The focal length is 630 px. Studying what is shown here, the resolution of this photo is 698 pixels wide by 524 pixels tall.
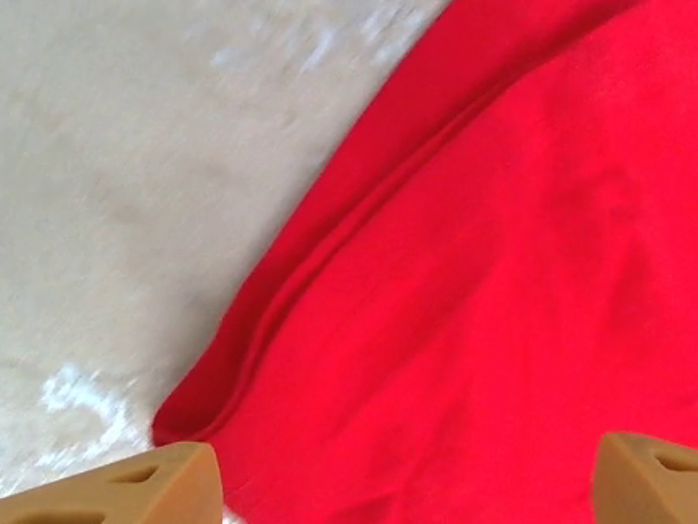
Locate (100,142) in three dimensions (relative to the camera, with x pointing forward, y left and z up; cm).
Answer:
(13.6, 5.3, 2.5)

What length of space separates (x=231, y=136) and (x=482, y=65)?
6.5 cm

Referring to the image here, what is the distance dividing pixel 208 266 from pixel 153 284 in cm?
1.2

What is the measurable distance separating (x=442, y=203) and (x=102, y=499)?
100 mm

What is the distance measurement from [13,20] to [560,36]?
0.421 ft

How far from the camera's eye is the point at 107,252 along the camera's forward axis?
5.45 inches

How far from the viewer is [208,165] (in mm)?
142

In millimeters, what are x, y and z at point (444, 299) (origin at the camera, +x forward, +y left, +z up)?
(154, -24, -9)

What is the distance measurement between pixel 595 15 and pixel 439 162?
64 millimetres

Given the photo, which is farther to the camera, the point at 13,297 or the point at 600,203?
the point at 600,203

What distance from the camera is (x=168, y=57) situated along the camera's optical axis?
0.453 feet

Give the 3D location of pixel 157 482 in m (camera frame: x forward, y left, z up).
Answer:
(0.081, 0.024, -0.027)

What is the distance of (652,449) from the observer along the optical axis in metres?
0.082

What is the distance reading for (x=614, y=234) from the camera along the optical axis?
0.163 metres

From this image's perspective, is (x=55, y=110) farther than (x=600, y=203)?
No

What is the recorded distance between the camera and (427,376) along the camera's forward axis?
0.154 m

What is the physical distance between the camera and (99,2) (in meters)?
0.133

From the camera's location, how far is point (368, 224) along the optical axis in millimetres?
148

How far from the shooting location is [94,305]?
139mm

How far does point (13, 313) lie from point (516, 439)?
0.121 metres
